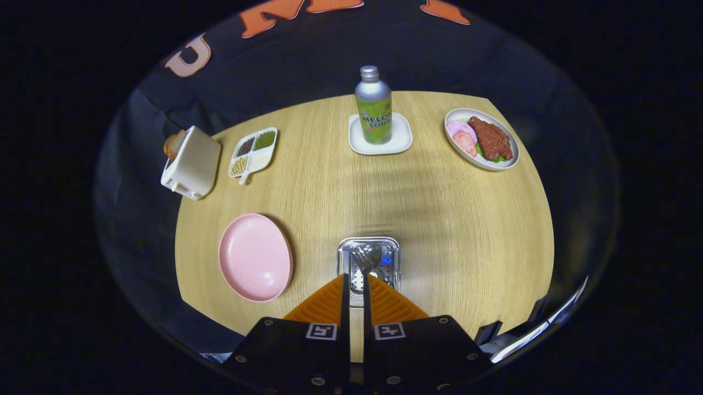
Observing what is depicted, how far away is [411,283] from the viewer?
260 mm

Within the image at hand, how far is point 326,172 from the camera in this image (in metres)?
0.362

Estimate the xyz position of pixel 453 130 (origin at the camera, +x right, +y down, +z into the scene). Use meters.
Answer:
(0.211, -0.184, 0.317)

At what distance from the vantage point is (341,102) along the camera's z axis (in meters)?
0.442

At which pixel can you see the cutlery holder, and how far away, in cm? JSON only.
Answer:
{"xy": [388, 272], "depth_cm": 26.2}

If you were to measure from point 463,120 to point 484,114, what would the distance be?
70 mm

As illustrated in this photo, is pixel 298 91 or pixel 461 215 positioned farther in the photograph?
pixel 298 91

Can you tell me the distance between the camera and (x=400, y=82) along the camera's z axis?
1.459 feet

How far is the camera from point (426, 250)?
0.273 m

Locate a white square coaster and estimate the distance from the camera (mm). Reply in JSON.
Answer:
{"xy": [380, 144], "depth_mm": 353}

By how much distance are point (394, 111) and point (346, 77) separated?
0.242 metres

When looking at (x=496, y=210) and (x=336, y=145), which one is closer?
(x=496, y=210)

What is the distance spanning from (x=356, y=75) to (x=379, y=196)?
0.468 m

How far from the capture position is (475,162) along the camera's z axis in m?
0.286

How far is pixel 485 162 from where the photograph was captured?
0.294 m

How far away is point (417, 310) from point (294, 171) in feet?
1.233

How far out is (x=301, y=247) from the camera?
0.317 meters

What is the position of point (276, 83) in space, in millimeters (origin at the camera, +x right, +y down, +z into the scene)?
(-279, -492, 442)

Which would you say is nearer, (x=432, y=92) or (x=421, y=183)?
(x=421, y=183)
